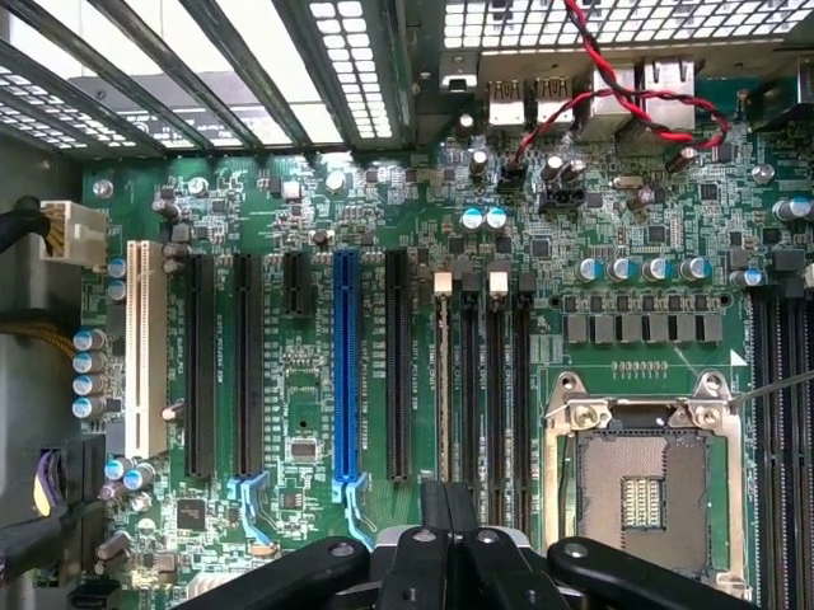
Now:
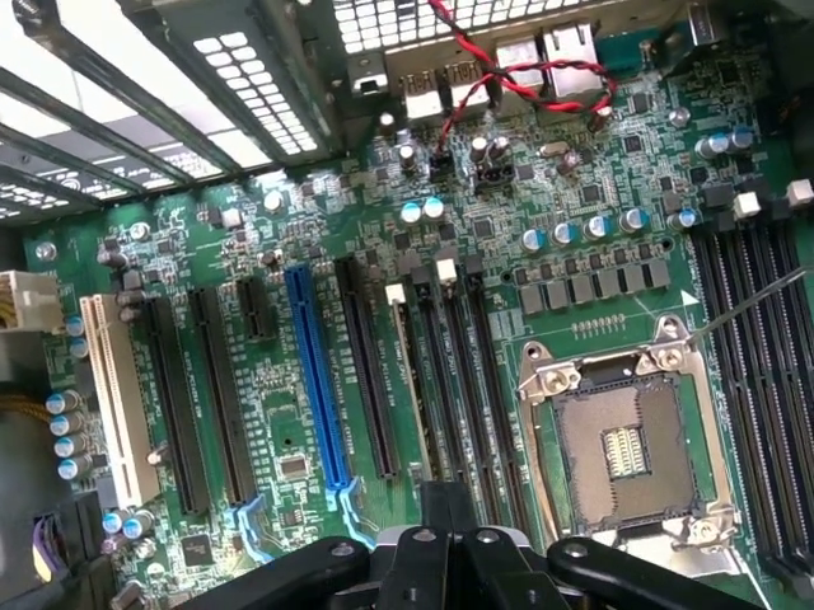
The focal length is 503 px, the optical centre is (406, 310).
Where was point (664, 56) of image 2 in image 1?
[759, 109]
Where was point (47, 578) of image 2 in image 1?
[45, 512]
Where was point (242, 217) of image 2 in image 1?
[301, 192]
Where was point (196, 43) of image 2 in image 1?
[312, 6]
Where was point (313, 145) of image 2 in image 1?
[388, 133]
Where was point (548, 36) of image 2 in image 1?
[649, 67]
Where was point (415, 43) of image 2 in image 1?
[514, 50]
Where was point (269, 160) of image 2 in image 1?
[340, 140]
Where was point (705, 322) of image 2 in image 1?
[750, 386]
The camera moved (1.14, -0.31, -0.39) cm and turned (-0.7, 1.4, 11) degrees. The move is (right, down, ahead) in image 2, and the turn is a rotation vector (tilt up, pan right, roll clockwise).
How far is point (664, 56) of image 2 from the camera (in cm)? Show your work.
In image 1: (759, 109)
Lens distortion: small
Corrected for the turn = (759, 109) rotated by (0.7, -1.4, -11) degrees = (698, 43)
Parallax in x = 698 - 664 = 34 px
Pixels from centre = 698 - 406 = 292 px
Depth = (focal length * move right - pixels from centre * move ahead) / parallax = (503 * 1.14 - 292 * (-0.39)) / 34 = (573.42 - (-113.88)) / 34 = 687.3 / 34 = 20.2 cm
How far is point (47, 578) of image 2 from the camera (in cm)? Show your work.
In image 1: (45, 512)
Lens distortion: small
Corrected for the turn = (45, 512) rotated by (0.7, -1.4, -11) degrees = (74, 575)
Parallax in x = 74 - 47 = 27 px
Pixels from centre = 74 - 406 = -332 px
Depth = (focal length * move right - pixels from centre * move ahead) / parallax = (503 * 1.14 - (-332) * (-0.39)) / 27 = (573.42 - 129.48) / 27 = 443.94 / 27 = 16.4 cm
